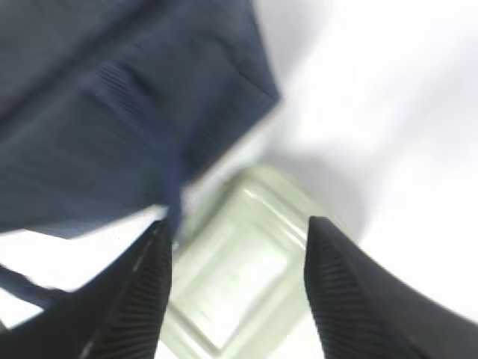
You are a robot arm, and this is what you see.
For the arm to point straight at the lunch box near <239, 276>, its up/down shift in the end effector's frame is 10 cm down.
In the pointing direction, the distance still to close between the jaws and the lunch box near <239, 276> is 10 cm.
